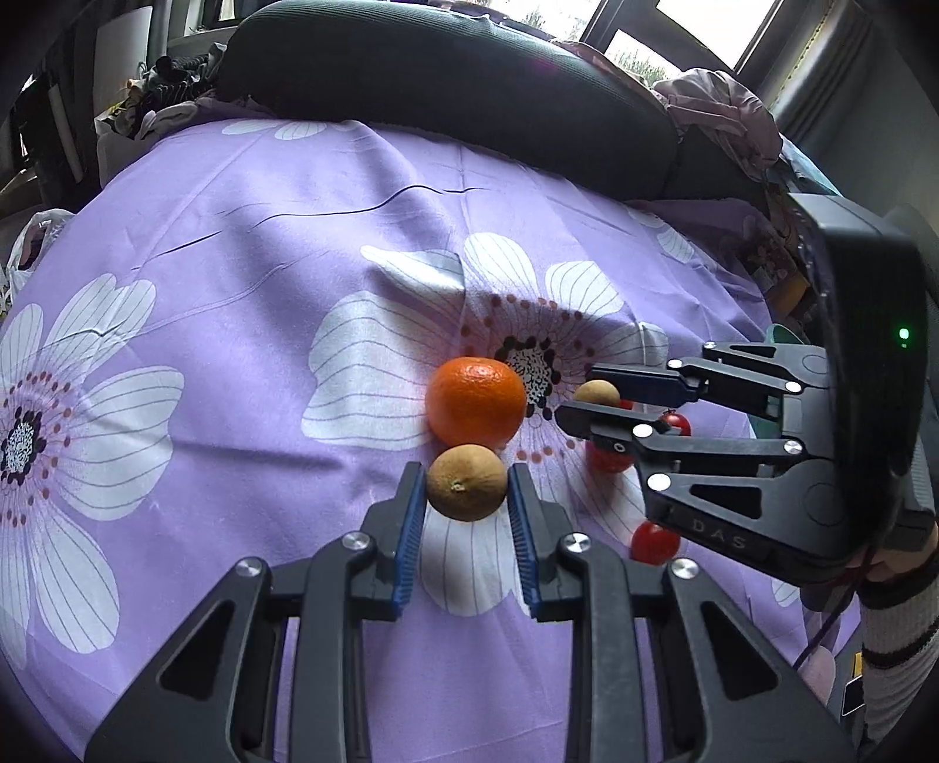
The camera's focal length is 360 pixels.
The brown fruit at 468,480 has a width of 1.0 inches.
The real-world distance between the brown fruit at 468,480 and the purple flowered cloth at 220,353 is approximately 5.4 inches.
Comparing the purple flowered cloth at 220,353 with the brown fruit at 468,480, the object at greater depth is the purple flowered cloth.
